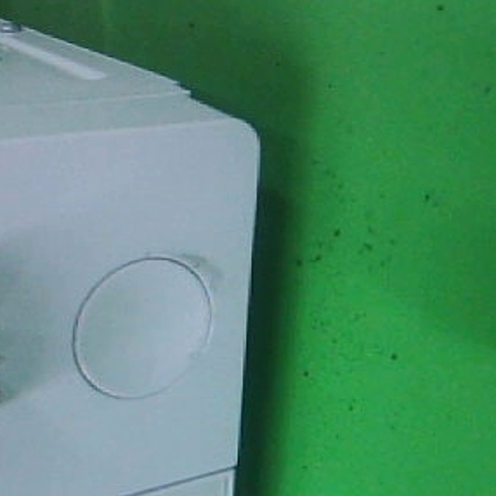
(1) Estimate the distance between the camera and the round button near (143, 326). Report lengths in cm. Number only.
Solution: 19.6
(2) Teleop here, how wide is the round button near (143, 326) so I can set the jaws, in cm? Number only.
Solution: 3.5
